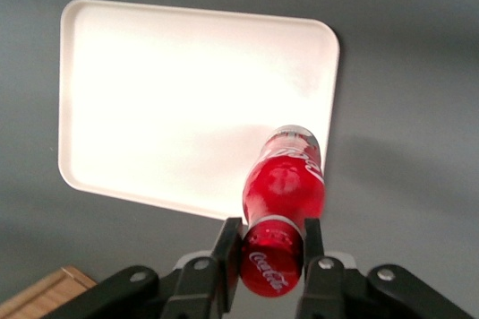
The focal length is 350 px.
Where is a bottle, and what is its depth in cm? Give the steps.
Pixel: (284, 183)
Edges: (244, 211), (322, 212)
Apparent size = √((322 − 244)² + (212 − 211)²) = 78 px
True size ≈ 4.4 cm
Depth = focal length × true size / apparent size = 350 × 4.4 / 78 = 19.7 cm
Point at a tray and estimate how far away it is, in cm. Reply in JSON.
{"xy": [170, 100], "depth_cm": 45.1}
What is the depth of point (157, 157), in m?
0.46
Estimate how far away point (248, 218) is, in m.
0.18
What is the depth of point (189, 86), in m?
0.44
